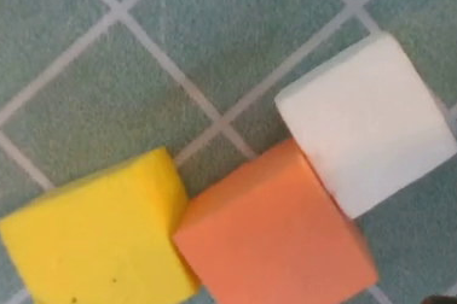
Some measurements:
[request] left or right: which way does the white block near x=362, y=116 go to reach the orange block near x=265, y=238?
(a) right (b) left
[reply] (b)
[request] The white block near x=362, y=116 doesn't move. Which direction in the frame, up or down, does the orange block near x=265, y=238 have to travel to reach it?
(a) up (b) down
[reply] (a)
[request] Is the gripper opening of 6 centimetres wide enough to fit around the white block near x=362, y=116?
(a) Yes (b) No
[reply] (a)
